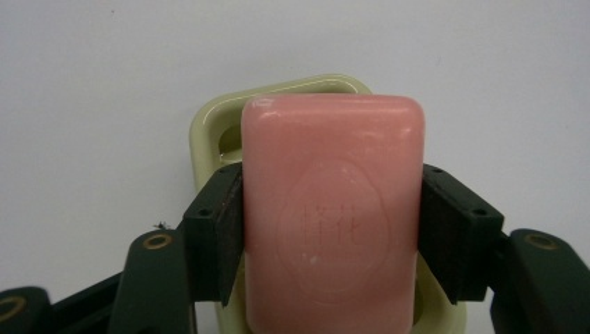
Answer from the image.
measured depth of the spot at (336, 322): 7.8 cm
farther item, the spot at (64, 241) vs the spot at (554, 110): The spot at (554, 110)
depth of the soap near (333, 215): 7.7 cm
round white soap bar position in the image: No round white soap bar in view
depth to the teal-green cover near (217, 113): Teal-green cover not visible
